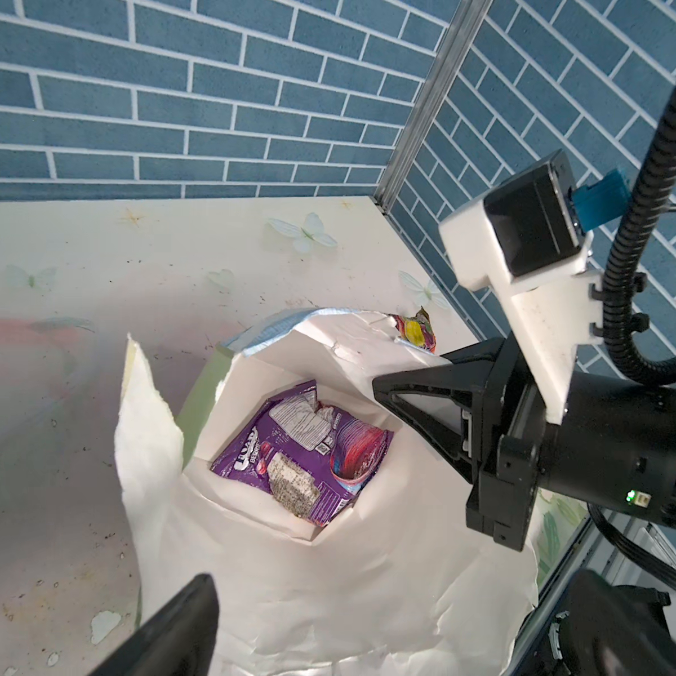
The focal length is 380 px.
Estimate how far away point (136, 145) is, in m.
0.497
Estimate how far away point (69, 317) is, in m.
0.398
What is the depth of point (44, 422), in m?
0.341
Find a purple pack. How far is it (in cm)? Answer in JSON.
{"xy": [303, 452], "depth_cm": 35.5}
